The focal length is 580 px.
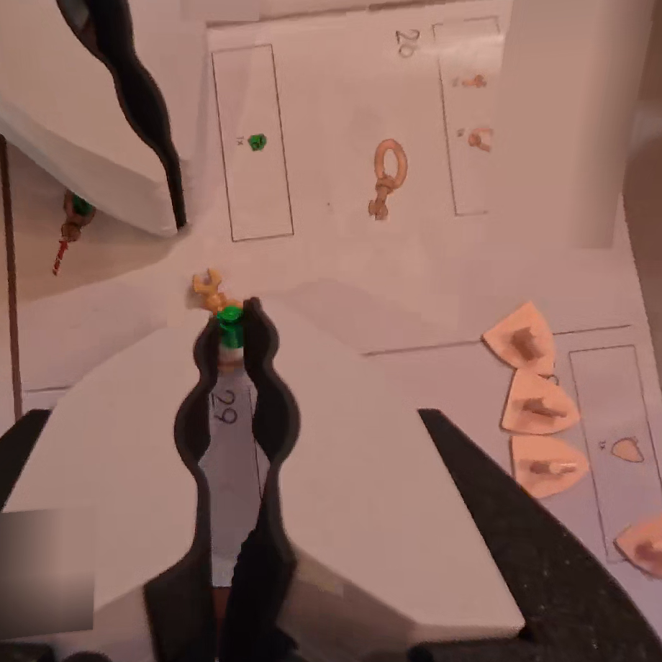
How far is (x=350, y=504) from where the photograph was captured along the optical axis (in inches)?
3.06

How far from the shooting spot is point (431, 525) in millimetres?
77

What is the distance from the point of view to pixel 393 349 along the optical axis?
0.533ft

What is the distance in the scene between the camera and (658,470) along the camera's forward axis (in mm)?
165

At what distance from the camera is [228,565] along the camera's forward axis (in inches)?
5.76

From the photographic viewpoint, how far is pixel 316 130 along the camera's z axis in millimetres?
171

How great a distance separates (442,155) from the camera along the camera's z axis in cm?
17.4

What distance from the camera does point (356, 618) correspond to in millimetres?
65

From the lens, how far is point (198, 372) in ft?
0.327
